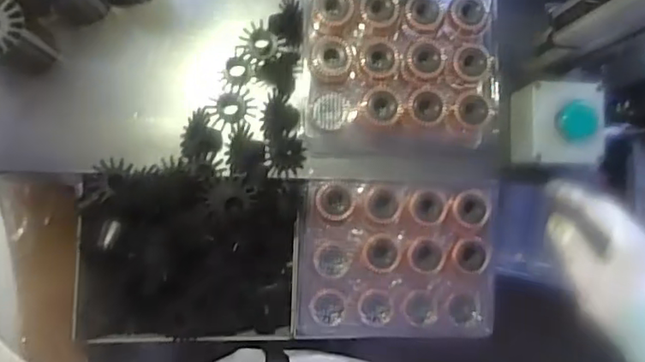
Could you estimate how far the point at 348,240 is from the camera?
1.921ft

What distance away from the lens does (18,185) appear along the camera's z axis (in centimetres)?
55.9

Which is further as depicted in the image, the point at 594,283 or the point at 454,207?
the point at 454,207

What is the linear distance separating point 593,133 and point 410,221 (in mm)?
200

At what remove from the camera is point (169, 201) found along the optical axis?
552 millimetres

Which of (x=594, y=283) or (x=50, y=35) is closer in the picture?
(x=594, y=283)

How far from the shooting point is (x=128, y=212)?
0.558m

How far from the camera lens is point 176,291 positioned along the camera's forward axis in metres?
0.581

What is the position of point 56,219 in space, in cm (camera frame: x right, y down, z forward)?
(-25.3, 3.7, 58.3)

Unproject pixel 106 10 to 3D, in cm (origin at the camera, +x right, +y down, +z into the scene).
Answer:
(-20.8, -16.5, 57.9)

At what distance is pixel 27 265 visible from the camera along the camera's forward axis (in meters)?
0.562

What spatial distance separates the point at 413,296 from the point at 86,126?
36.2cm

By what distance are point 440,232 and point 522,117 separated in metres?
0.144

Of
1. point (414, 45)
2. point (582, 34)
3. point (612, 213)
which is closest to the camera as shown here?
point (612, 213)

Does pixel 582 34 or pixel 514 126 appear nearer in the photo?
pixel 582 34

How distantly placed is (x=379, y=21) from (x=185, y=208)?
0.254 meters

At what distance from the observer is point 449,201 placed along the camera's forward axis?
0.569 metres

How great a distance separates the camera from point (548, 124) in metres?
0.555

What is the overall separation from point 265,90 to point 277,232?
0.144 metres

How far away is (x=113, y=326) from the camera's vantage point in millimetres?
595

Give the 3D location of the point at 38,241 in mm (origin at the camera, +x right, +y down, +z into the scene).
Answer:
(-263, 56, 568)

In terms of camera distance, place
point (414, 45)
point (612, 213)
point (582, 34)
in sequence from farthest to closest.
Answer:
point (414, 45), point (582, 34), point (612, 213)

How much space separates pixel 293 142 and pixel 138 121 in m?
0.151
